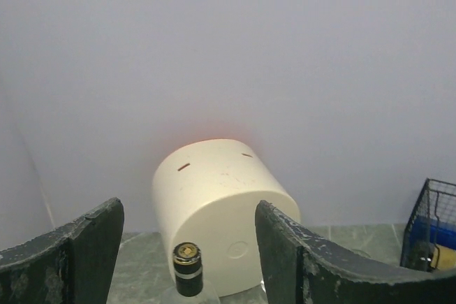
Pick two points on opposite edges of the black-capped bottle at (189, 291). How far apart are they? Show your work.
Real size ≈ 6.1 cm
Endpoints: (162, 296), (212, 287)
Apparent size = √((212 - 162)² + (296 - 287)²) = 51 px
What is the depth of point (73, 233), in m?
0.096
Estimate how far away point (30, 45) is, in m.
0.518
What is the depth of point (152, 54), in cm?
52.4
